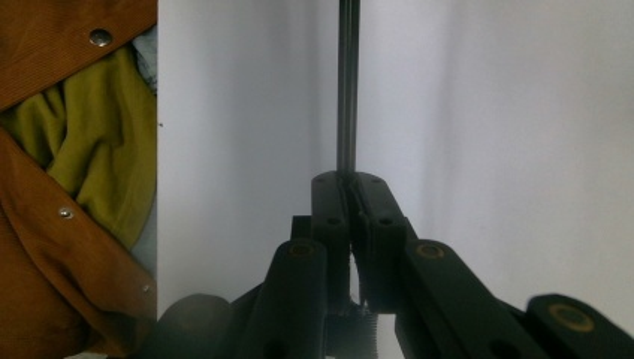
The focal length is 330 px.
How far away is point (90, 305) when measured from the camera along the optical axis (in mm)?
287

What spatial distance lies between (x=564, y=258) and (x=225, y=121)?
0.19m

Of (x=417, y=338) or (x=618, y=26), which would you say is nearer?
(x=417, y=338)

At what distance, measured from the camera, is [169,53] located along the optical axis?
0.18m

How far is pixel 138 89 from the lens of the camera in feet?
0.84

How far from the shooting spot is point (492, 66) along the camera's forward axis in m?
0.16

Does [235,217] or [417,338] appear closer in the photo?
[417,338]

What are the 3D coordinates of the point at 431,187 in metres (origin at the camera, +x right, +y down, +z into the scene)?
(0.059, 0.004, 0.167)

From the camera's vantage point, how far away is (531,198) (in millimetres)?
160

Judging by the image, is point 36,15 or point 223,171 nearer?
point 223,171

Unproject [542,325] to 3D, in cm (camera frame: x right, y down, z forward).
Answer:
(3.7, 2.4, 5.3)

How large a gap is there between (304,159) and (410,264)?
0.371 ft

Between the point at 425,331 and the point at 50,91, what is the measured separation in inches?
11.24

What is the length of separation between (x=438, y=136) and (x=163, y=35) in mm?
160

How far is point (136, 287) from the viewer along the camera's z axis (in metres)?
0.27

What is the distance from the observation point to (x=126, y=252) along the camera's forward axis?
256mm

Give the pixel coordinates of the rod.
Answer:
[346,96]

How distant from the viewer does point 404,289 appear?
75 millimetres
